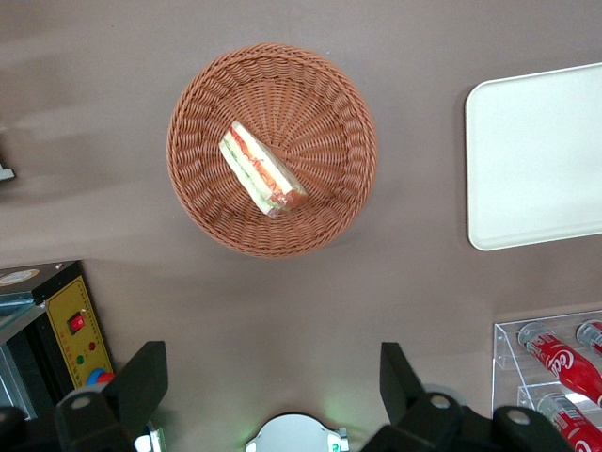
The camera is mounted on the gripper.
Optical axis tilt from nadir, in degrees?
About 16°.
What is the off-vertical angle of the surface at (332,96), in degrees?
About 29°.
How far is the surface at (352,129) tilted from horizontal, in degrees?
About 62°.
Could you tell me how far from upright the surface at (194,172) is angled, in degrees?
About 32°.
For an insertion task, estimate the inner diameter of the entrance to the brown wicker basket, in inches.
About 11 in.
